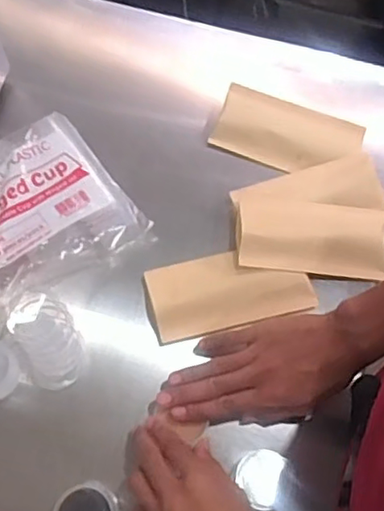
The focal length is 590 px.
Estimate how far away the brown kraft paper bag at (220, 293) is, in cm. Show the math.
Edges: (148, 316), (308, 277)
True size ≈ 16.2 cm
Apparent size = √((308 - 148)² + (316 - 277)²) = 165 px
Depth = focal length · true size / apparent size = 590 · 16.2 / 165 = 57.9 cm
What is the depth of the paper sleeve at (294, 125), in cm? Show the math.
Edges: (223, 103), (361, 149)
True size ≈ 16.1 cm
Apparent size = √((361 - 223)² + (149 - 103)²) = 145 px
Depth = focal length · true size / apparent size = 590 · 16.1 / 145 = 65.5 cm
